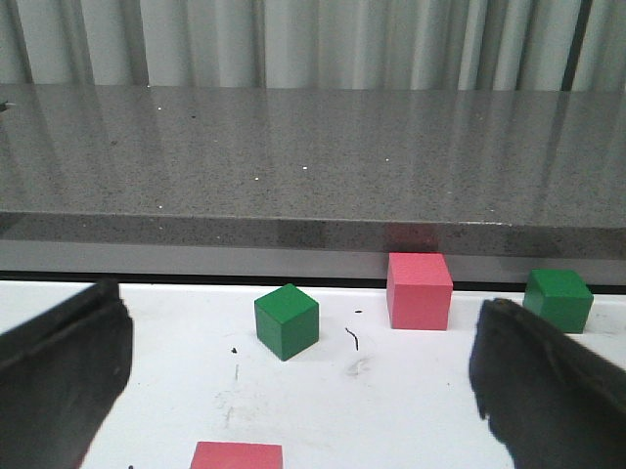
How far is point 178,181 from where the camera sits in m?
0.64

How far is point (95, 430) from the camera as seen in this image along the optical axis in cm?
8.7

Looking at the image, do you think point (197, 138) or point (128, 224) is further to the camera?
point (197, 138)

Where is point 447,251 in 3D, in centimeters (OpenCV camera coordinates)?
(15.4, 4.5, 55.3)

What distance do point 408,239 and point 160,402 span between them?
0.30 meters

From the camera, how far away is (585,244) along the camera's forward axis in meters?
0.54

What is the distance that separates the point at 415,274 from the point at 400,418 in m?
0.15

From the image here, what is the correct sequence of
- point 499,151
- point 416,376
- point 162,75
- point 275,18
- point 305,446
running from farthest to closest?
1. point 162,75
2. point 275,18
3. point 499,151
4. point 416,376
5. point 305,446

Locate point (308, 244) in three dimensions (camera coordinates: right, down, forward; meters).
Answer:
(-0.006, 0.037, 0.562)

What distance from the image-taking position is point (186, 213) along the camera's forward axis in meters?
0.56

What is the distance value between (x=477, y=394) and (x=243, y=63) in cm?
108.5

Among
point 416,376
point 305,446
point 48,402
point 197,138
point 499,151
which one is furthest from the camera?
point 197,138

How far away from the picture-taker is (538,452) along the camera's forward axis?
0.263ft

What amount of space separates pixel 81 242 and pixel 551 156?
0.65m

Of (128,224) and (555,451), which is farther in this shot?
(128,224)

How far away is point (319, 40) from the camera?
3.573 ft

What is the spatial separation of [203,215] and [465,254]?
0.30 metres

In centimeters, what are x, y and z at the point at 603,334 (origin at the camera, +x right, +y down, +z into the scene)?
(30.6, 12.8, 51.0)

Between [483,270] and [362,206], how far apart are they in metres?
0.16

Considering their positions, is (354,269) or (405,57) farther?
(405,57)

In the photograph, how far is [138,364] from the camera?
0.48 m

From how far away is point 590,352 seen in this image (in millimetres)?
75

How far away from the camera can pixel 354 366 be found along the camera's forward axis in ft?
1.55
